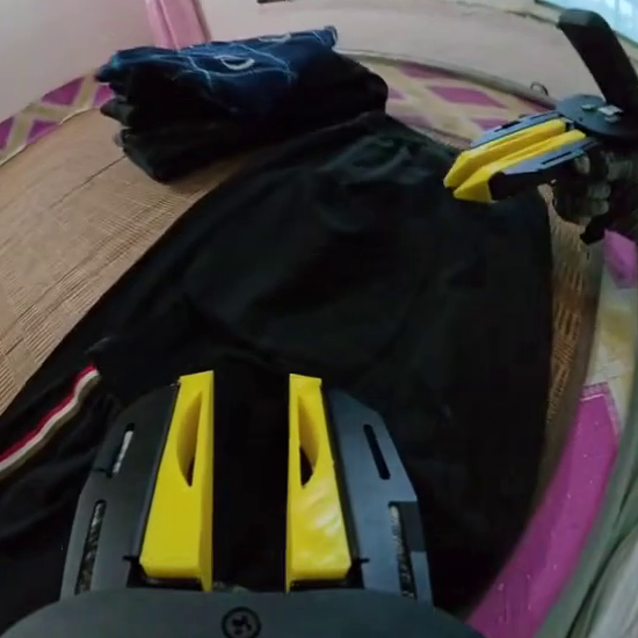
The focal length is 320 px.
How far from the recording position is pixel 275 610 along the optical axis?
0.131 feet

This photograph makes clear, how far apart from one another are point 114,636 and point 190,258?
0.854ft

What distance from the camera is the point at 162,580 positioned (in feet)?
0.15

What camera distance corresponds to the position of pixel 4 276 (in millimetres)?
288

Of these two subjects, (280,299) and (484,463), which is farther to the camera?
(280,299)

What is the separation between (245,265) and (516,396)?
209 mm

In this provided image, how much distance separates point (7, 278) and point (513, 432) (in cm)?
52.6

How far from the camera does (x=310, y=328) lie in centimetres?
20.8

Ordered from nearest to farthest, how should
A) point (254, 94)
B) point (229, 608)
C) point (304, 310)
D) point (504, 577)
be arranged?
point (229, 608), point (504, 577), point (304, 310), point (254, 94)

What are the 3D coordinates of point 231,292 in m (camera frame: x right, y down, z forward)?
(-0.061, -0.020, 0.226)

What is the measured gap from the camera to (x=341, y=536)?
0.204 feet

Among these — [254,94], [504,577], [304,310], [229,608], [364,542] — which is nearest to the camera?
[229,608]

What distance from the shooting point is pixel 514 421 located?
6.90 inches

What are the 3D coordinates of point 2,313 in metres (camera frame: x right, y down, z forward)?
(-0.335, -0.021, 0.243)

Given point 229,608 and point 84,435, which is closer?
point 229,608

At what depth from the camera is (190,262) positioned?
25.2 centimetres

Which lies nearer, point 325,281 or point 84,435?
point 84,435

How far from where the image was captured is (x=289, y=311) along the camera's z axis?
0.22m

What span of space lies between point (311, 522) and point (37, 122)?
6.418ft

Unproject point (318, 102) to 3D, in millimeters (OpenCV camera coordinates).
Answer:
(10, -268, 365)

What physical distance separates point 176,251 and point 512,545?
0.32 meters

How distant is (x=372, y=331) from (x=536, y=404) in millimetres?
117

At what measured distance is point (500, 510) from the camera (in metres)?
0.14
